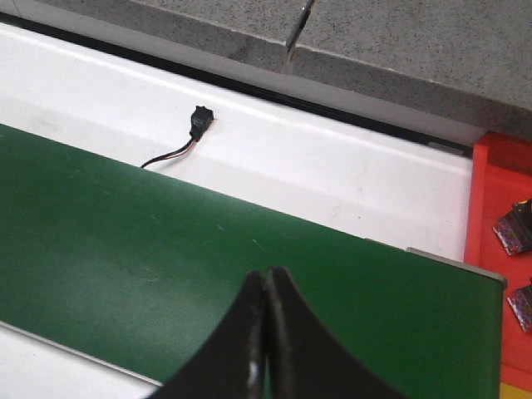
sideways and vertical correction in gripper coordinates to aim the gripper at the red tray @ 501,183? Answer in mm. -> right: 250 mm, down: 74 mm
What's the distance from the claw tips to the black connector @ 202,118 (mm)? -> about 362 mm
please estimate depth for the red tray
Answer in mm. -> about 435 mm
